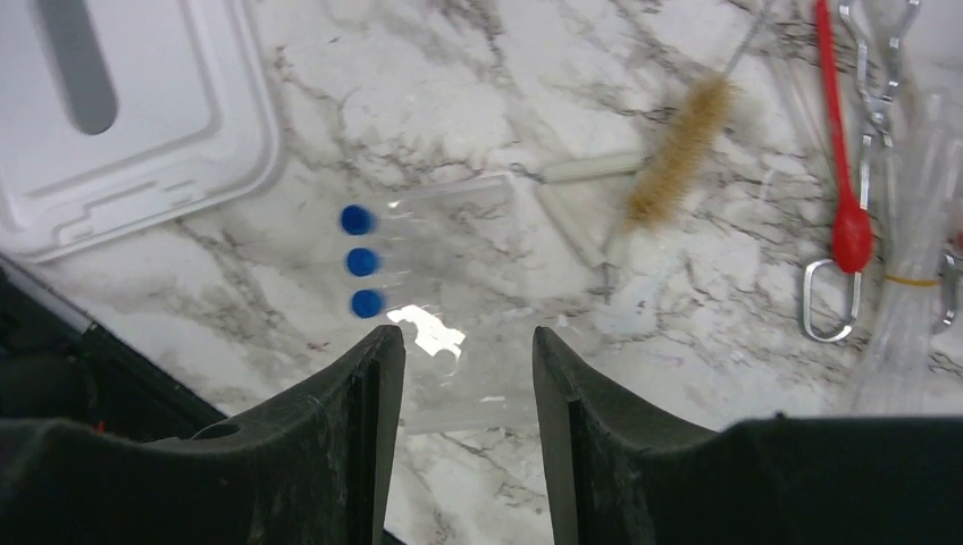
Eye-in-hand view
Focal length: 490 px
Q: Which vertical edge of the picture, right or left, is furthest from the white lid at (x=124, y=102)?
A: right
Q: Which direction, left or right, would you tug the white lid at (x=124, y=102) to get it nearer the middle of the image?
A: right
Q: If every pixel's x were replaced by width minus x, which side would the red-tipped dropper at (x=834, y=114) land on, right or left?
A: left
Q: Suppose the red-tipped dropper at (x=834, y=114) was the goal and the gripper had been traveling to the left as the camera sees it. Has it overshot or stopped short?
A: overshot
